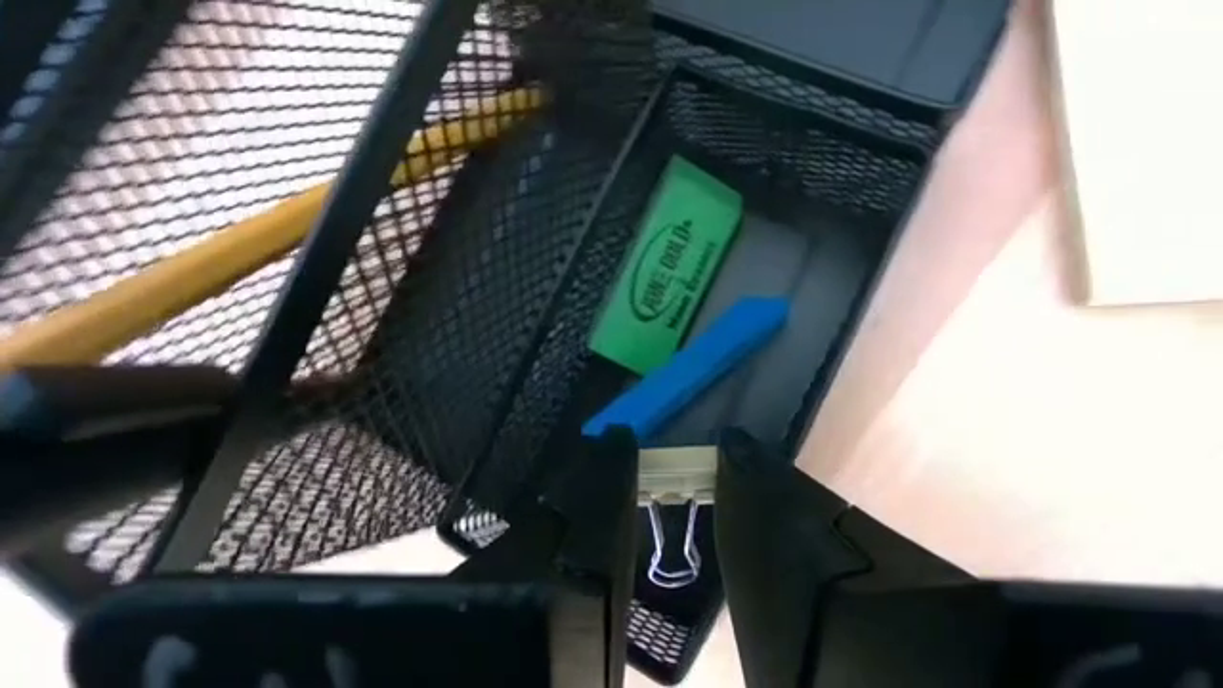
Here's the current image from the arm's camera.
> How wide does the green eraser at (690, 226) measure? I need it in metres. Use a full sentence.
For the green eraser at (690, 226), the width is 0.019 m.
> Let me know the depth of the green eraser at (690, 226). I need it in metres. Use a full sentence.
The green eraser at (690, 226) sits 0.140 m from the camera.
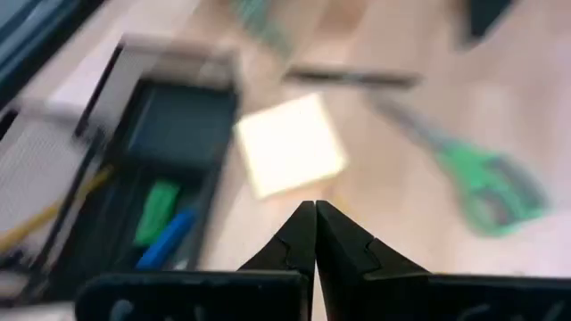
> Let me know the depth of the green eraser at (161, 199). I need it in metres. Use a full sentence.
The green eraser at (161, 199) sits 0.234 m from the camera.
